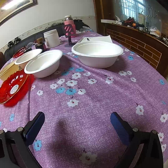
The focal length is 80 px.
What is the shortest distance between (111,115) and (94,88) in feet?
0.271

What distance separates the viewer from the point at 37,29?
3.713ft

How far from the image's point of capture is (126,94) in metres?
0.158

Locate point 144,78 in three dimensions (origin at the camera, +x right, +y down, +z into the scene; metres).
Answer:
(0.180, -0.019, 0.187)

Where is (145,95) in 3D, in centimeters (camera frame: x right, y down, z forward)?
(14.0, 2.3, 13.8)

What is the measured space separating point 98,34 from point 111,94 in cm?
54.6

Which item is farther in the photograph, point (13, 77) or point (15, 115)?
point (13, 77)

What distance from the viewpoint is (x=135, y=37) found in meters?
0.636

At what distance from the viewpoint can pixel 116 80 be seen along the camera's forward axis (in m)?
0.171

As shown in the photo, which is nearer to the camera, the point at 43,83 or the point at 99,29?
the point at 43,83

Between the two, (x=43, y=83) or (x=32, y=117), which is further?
(x=43, y=83)

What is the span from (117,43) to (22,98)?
1.567ft

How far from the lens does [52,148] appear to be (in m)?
0.092

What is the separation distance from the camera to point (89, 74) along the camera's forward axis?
21.4 cm

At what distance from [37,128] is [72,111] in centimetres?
7.9

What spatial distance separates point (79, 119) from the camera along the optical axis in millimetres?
131

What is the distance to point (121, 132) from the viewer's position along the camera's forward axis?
2.77 inches
